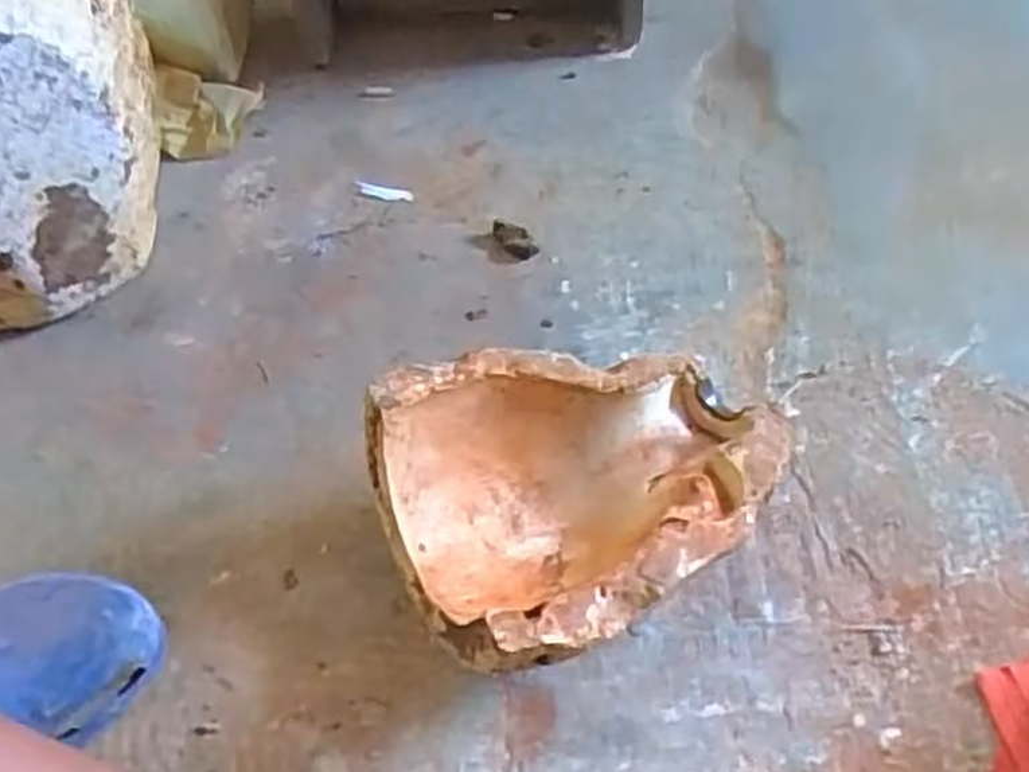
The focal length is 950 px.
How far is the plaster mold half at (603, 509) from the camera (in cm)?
56.9
